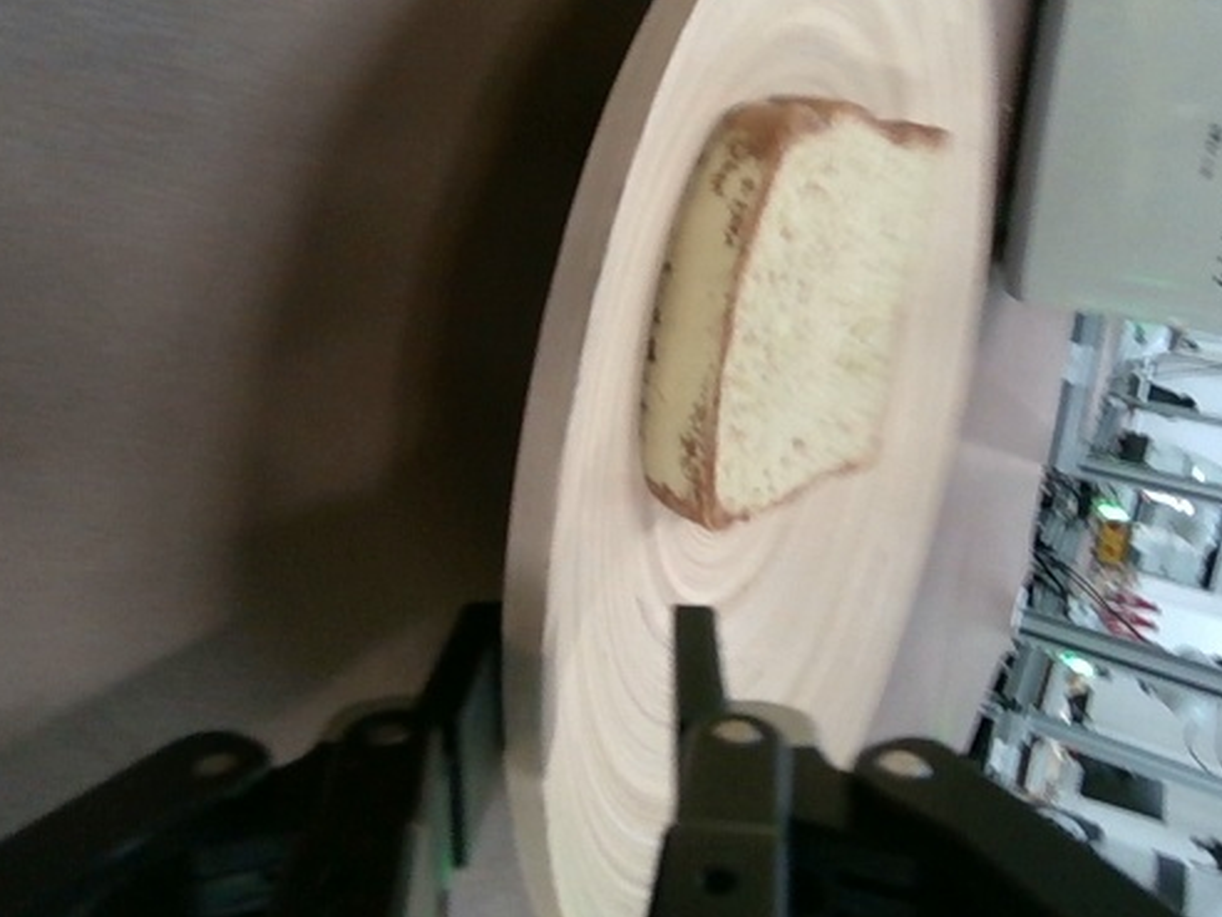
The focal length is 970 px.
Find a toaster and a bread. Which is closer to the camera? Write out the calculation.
Toaster: pixel (1176, 137), depth ≈ 61.4 cm
Bread: pixel (791, 311), depth ≈ 24.4 cm
Comparison: 24.4 < 61.4
Answer: bread
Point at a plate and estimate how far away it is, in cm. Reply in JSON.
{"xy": [840, 26], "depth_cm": 25.7}
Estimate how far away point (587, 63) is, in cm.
20.4
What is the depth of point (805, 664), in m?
0.355
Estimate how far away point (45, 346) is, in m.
0.116
